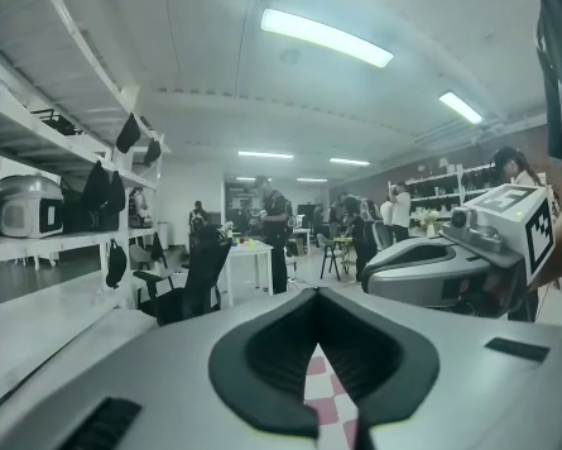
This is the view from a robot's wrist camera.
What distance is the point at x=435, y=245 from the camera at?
15.2 centimeters.
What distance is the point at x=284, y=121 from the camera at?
320.1 centimeters.
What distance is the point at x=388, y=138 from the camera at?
353.4 centimeters.
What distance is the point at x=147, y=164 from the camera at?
149.9 centimeters.
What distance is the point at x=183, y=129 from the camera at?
342.2 centimeters.
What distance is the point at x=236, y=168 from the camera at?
487.7 centimeters.
